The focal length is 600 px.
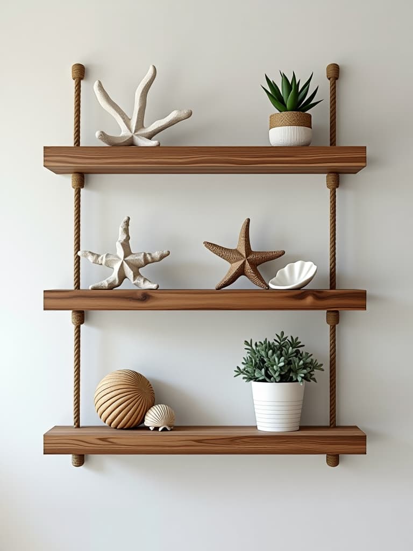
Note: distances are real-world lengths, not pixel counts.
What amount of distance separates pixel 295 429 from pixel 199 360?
277 millimetres

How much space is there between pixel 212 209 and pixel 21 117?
0.52m

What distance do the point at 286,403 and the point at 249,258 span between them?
0.34 meters

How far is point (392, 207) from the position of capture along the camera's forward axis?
1472mm

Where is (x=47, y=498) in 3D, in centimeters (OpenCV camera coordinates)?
(-38, 54, 146)

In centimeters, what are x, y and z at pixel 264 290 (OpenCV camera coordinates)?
(13, 3, 133)

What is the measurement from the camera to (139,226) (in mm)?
1477

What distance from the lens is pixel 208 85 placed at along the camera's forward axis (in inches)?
58.2

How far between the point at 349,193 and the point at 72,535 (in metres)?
1.07

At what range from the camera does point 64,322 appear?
1475 mm

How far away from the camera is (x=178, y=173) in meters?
1.45

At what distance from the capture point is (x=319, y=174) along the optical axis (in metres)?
1.47

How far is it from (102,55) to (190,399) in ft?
2.84

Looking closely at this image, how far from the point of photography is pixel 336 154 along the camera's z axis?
133 centimetres

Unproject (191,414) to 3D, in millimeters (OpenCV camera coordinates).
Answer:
(-37, 335, 1464)

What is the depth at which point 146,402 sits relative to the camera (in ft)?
4.52

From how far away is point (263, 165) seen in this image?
1.34 meters

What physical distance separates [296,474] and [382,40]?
3.53 feet
